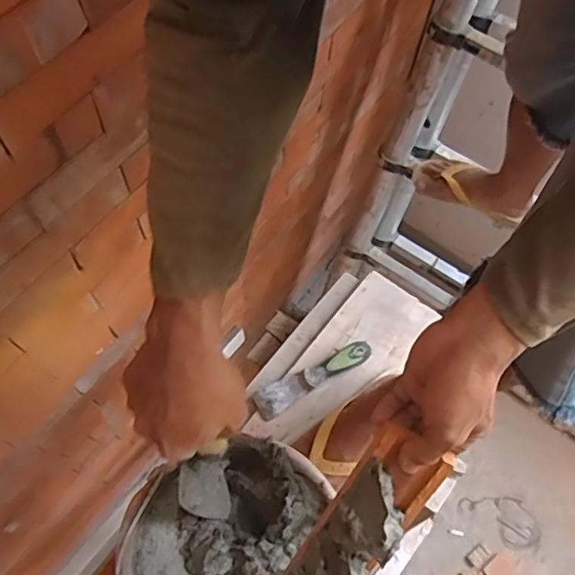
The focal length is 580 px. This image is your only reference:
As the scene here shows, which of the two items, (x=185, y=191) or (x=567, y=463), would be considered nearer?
(x=185, y=191)

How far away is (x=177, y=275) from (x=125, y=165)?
0.381m

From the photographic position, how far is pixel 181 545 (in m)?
0.633

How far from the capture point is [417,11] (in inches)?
50.28

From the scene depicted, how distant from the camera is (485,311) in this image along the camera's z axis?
400mm

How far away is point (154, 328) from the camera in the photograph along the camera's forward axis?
15.80 inches

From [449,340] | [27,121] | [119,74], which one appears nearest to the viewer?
[449,340]

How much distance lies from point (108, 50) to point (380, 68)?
0.846 metres

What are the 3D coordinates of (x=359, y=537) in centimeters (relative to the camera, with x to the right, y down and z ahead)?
(5.7, 20.2, 46.9)

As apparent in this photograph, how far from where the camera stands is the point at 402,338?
88.7 cm

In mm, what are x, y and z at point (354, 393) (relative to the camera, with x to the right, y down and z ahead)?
(98, 155, 853)

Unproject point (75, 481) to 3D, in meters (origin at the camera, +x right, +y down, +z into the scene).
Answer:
(-0.468, 0.430, 1.264)

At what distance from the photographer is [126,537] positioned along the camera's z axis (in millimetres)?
608

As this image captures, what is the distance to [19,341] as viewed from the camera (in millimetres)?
756

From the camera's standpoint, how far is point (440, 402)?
0.413 metres

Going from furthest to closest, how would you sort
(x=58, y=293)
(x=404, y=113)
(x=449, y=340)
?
(x=404, y=113) > (x=58, y=293) > (x=449, y=340)

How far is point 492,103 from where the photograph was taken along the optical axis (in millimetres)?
1436

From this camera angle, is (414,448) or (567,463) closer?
(414,448)

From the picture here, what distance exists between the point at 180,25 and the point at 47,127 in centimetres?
28.6

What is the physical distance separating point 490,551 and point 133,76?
164.5 centimetres

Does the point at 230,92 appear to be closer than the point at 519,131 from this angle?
Yes

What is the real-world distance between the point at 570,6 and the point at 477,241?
139.0cm

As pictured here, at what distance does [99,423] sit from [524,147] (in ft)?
3.171
